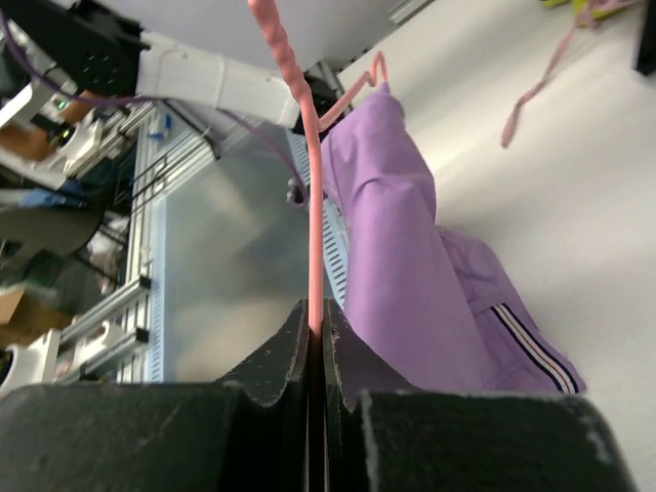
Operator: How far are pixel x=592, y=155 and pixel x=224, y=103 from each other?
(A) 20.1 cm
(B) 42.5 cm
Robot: B
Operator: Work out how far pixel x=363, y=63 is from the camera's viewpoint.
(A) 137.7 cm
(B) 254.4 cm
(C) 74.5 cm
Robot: C
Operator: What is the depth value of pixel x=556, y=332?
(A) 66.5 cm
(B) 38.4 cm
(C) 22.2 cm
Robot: B
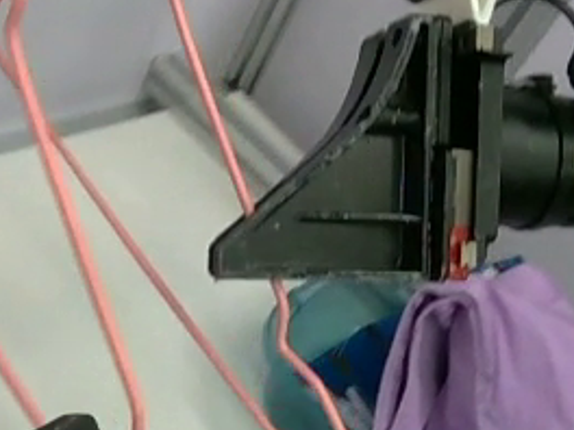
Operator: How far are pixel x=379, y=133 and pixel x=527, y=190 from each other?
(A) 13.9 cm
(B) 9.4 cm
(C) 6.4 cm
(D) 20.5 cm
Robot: C
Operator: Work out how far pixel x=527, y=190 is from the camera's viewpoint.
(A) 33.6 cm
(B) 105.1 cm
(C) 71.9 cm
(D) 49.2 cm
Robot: A
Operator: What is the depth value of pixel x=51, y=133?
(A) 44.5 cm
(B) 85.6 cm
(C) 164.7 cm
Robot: B
